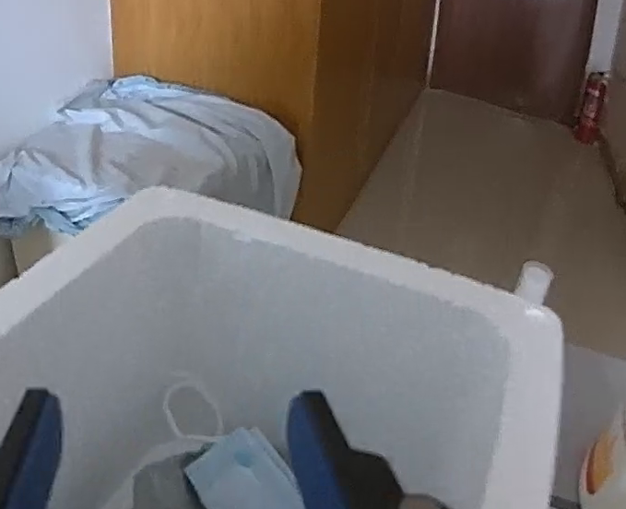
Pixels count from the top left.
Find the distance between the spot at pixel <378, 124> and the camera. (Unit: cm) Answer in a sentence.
The spot at pixel <378, 124> has a depth from the camera of 223.4 centimetres.
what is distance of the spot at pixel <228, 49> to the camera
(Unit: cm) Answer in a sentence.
Seen from the camera, the spot at pixel <228, 49> lies at a depth of 133.5 centimetres.
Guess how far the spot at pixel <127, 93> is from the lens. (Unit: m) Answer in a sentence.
The spot at pixel <127, 93> is at a depth of 1.397 metres.
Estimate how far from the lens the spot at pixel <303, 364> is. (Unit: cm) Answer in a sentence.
The spot at pixel <303, 364> appears at a camera distance of 23.7 centimetres.
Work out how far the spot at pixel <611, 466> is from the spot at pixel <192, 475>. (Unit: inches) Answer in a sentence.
distance from the spot at pixel <611, 466> to the spot at pixel <192, 475> is roughly 9.5 inches
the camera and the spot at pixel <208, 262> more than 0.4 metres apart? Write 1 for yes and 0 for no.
0
